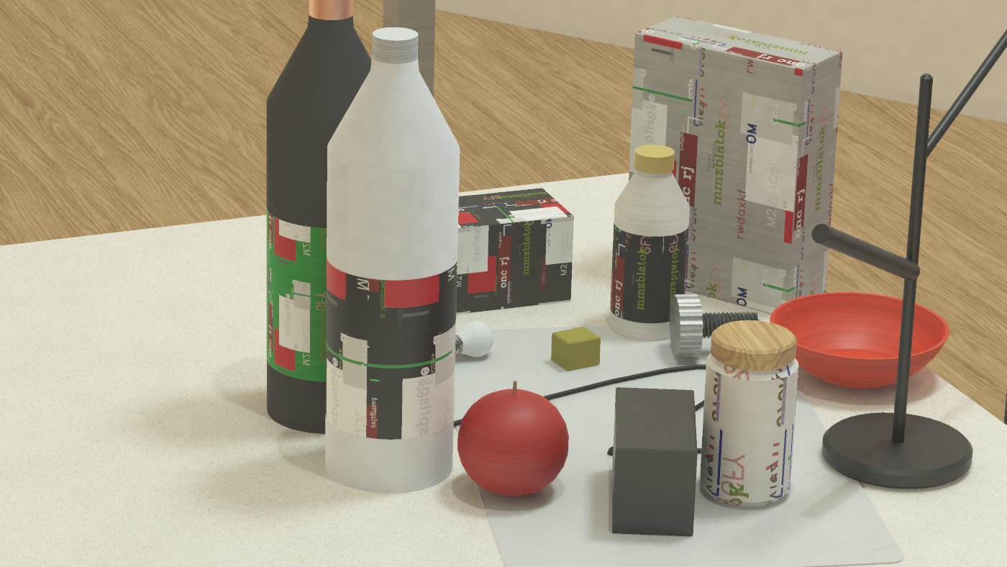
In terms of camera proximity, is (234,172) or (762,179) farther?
(234,172)

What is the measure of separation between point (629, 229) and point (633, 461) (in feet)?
1.13

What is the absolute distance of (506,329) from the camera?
2.39 meters

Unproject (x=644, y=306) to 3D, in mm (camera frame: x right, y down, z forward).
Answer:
(107, 17, 2364)

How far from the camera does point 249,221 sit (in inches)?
102.40

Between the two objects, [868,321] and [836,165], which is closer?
[868,321]

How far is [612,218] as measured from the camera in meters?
2.63

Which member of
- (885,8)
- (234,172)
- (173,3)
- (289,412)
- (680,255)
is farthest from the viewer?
(173,3)

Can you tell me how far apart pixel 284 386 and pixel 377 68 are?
277 mm

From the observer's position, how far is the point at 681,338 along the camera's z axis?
91.33 inches

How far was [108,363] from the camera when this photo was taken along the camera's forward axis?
2.31 metres

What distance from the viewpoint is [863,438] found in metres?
2.18

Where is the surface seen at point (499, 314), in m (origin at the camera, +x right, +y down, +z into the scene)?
(-0.003, 0.024, 2.421)

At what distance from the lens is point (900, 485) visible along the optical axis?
2.13 meters

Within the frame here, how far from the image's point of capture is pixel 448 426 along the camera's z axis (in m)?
2.12

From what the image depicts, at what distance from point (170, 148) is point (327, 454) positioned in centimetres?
323.1

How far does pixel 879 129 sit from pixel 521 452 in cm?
352.4
